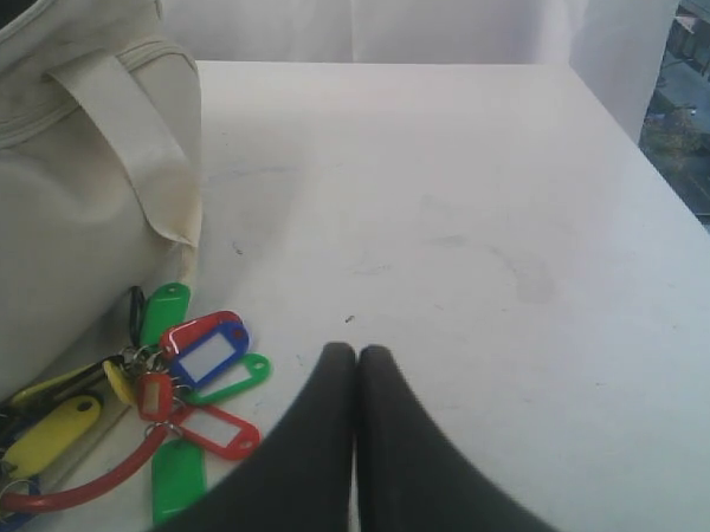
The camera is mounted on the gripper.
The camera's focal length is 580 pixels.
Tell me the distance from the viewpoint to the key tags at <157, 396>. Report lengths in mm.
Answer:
It's roughly 283 millimetres from the lens.
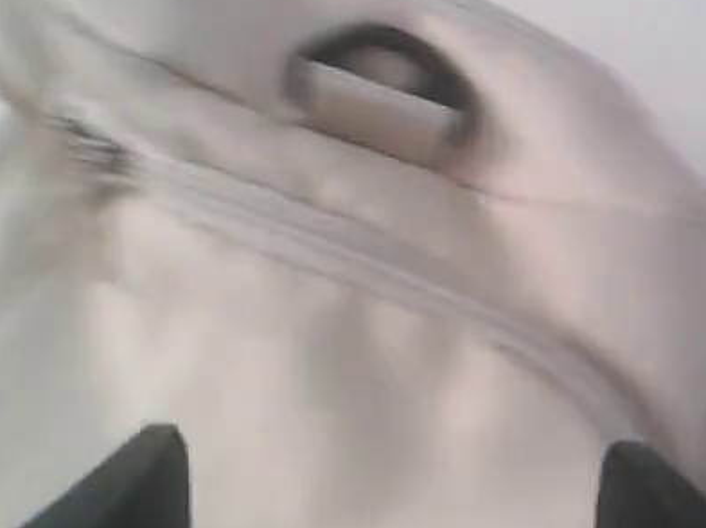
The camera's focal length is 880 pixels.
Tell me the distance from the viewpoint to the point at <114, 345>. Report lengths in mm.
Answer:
It's roughly 294 millimetres from the lens.
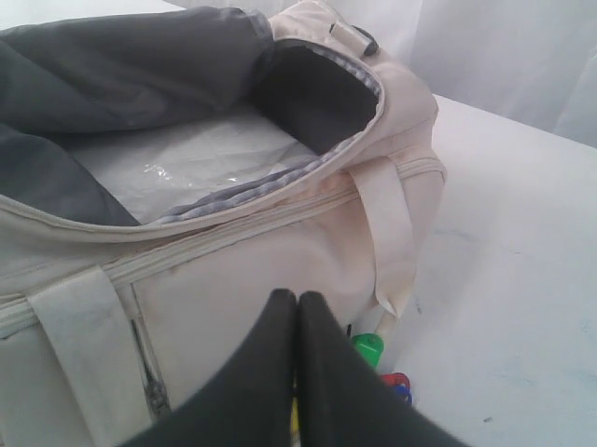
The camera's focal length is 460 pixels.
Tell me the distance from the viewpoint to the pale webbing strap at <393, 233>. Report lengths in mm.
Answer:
It's roughly 358 millimetres from the lens.
